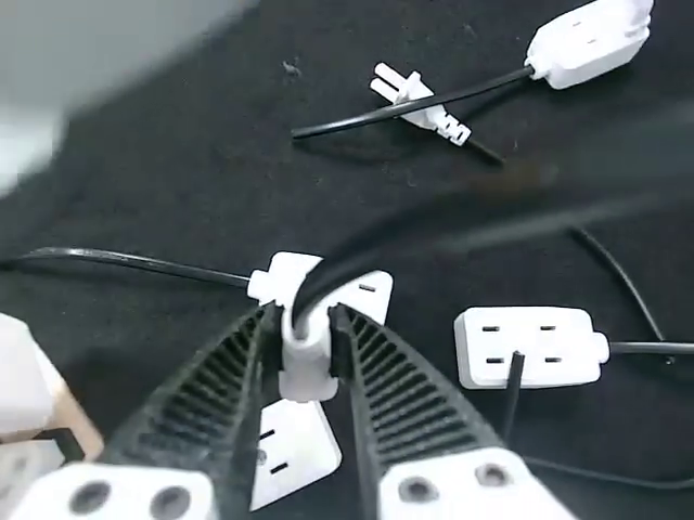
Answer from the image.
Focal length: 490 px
Question: How distant is the point at (650, 221) from the white socket block at (293, 446) in meters?
Answer: 0.181 metres

Question: Calculate the distance from the white plug at (303, 368) to the point at (342, 155). (in meters)
Answer: 0.137 metres

Question: Compute the depth of the white plug at (303, 368) in camera coordinates. (in meters)
Answer: 0.124 metres

Question: What's the spatial distance between the point at (630, 294) and the point at (169, 325) in meters?
Answer: 0.196 metres

Question: How much is the distance from the point at (159, 65) to the point at (360, 374) in meters?
Answer: 0.222 metres

Question: How far from the camera would you say the white socket block at (293, 446) is in meters?
Answer: 0.176 metres

Question: Estimate how far from the lens the point at (650, 221) is. (in meters)
Answer: 0.221 metres

